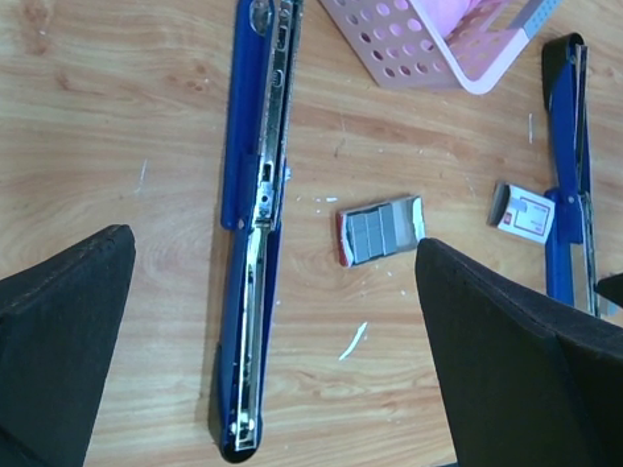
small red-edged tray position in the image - <380, 230>
